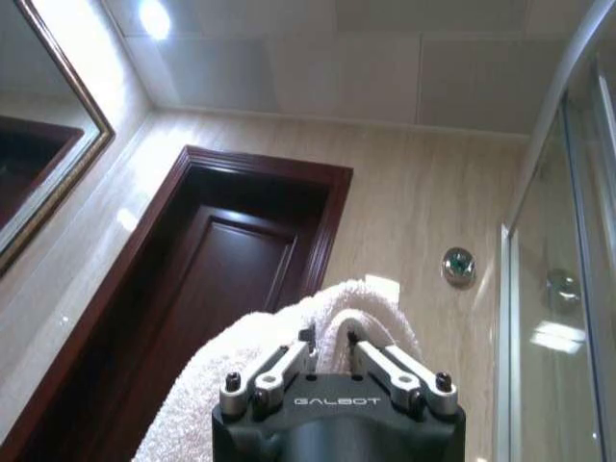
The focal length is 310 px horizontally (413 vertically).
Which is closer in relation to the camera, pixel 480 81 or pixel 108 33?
pixel 480 81

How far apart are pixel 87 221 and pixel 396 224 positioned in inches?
52.64

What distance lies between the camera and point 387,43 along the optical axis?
1.102 metres

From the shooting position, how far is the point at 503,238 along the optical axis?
93.5cm

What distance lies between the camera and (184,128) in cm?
161.1

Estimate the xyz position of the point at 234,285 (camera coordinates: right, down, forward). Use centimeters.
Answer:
(-29.4, 14.3, 120.3)

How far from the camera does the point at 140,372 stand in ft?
3.598

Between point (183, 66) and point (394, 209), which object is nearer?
point (394, 209)

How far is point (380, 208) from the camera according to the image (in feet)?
3.685

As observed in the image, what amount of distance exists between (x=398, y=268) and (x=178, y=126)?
1.266m

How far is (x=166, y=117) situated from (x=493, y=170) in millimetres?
1582

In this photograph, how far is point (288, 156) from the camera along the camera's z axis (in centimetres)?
135.6

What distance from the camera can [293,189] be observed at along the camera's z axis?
1270mm

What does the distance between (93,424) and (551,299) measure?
1.343m

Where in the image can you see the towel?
[226, 351]

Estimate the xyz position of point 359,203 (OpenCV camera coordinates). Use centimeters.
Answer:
(18.0, -8.9, 115.2)

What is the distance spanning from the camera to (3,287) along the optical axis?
4.057 ft
